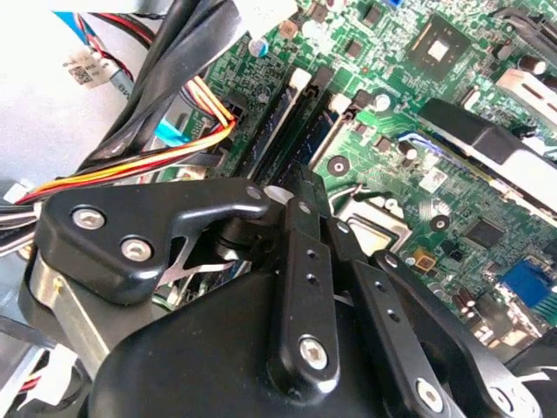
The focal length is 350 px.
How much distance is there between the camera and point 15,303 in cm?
16.5

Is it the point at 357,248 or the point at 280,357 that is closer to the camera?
the point at 280,357

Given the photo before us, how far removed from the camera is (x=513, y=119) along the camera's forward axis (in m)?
0.18

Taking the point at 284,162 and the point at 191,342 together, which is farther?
the point at 284,162

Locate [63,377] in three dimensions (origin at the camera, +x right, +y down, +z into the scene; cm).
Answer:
(-9.7, 7.7, 15.4)

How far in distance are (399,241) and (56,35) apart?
0.21 meters

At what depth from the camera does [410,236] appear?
0.690 ft

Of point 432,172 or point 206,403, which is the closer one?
point 206,403

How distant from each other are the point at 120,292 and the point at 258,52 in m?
0.12

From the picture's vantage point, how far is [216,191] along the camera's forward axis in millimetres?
106

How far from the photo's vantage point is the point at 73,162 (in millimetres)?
198

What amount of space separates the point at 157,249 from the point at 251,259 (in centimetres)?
4.4

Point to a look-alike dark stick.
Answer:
[274,117]

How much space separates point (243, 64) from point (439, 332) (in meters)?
0.13

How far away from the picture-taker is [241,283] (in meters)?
0.08

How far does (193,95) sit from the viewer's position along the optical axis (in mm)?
125

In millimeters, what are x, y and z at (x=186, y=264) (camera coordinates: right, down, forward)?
(-28, 18, 106)

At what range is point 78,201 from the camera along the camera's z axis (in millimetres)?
76
